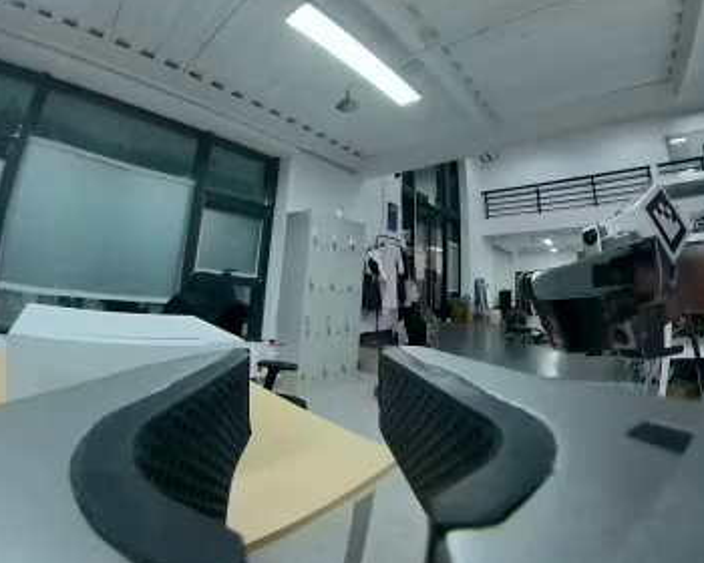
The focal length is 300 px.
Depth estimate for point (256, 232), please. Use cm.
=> roughly 342 centimeters
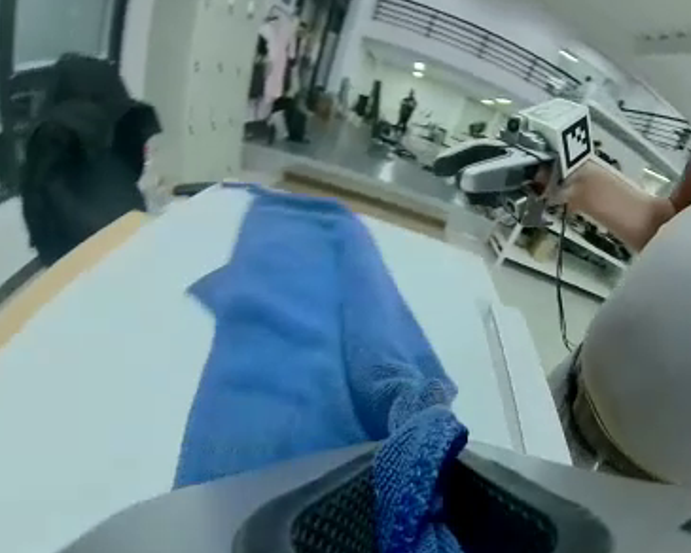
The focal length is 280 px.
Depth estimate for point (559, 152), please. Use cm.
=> roughly 25 centimeters
